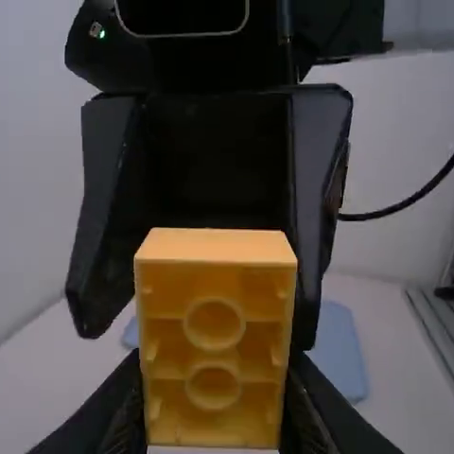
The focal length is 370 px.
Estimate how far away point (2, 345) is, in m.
0.562
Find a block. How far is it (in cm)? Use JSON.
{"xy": [217, 288], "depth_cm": 7.3}
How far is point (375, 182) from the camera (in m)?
0.829
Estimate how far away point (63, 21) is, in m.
0.618
